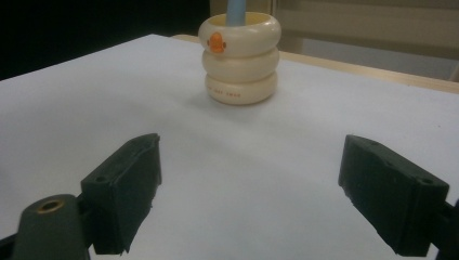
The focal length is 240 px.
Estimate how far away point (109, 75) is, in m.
0.421
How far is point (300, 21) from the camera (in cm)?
159.8
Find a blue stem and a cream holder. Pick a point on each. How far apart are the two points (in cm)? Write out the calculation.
Blue stem: at (236, 12), depth ≈ 27.4 cm
Cream holder: at (241, 56), depth ≈ 27.8 cm
Offset across the image ≈ 5.1 cm
Depth offset = 27.8 − 27.4 = 0.4 cm
Total distance = √(offset across the image² + depth offset²) = √(5.1² + 0.4²) = 5.1 cm
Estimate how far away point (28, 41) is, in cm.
59.4
